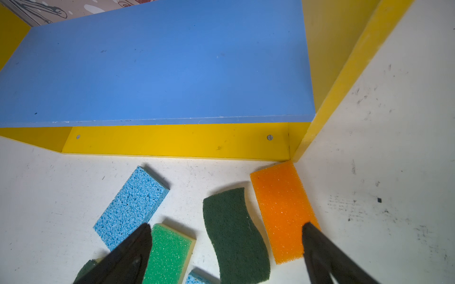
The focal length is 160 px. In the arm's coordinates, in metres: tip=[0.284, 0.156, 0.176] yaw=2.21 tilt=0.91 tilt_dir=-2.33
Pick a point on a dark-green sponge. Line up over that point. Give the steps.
Dark-green sponge: pixel (236, 238)
Going straight down, the gripper lands at: (246, 221)
Offset right in the image ≈ -0.015 m
Offset up in the image ≈ -0.019 m
Image right, in the arm's axes = (cos(yaw), sin(yaw)) = (cos(2.21), sin(2.21)) = (-0.597, 0.803)
Image up, in the arm's axes = (-sin(yaw), cos(yaw)) = (-0.803, -0.597)
Move = offset right × image right + offset up × image up = -0.015 × (-0.597, 0.803) + (-0.019) × (-0.803, -0.597) = (0.024, -0.001) m
New position = tip + move = (0.284, 0.156) + (0.024, -0.001) = (0.308, 0.155) m
Length of the move = √(0.024² + (-0.001)²) = 0.024 m
Lined up already (within 0.02 m)? 0.024 ≥ 0.02, so no
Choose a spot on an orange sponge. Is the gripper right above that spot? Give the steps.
Orange sponge: pixel (285, 206)
Going straight down, the gripper lands at: (246, 221)
Offset right in the image ≈ 0.055 m
Offset up in the image ≈ 0.018 m
Image right, in the arm's axes = (cos(yaw), sin(yaw)) = (cos(2.21), sin(2.21)) = (-0.597, 0.803)
Image up, in the arm's axes = (-sin(yaw), cos(yaw)) = (-0.803, -0.597)
Move = offset right × image right + offset up × image up = 0.055 × (-0.597, 0.803) + 0.018 × (-0.803, -0.597) = (-0.047, 0.033) m
New position = tip + move = (0.284, 0.156) + (-0.047, 0.033) = (0.237, 0.189) m
Length of the move = √((-0.047)² + 0.033²) = 0.057 m
Lined up (within 0.02 m)? 0.057 ≥ 0.02, so no
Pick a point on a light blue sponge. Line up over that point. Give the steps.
Light blue sponge: pixel (133, 206)
Going straight down, the gripper lands at: (246, 221)
Offset right in the image ≈ -0.193 m
Offset up in the image ≈ 0.022 m
Image right, in the arm's axes = (cos(yaw), sin(yaw)) = (cos(2.21), sin(2.21)) = (-0.597, 0.803)
Image up, in the arm's axes = (-sin(yaw), cos(yaw)) = (-0.803, -0.597)
Move = offset right × image right + offset up × image up = -0.193 × (-0.597, 0.803) + 0.022 × (-0.803, -0.597) = (0.098, -0.168) m
New position = tip + move = (0.284, 0.156) + (0.098, -0.168) = (0.382, -0.012) m
Length of the move = √(0.098² + (-0.168)²) = 0.194 m
Lined up already (within 0.02 m)? 0.194 ≥ 0.02, so no
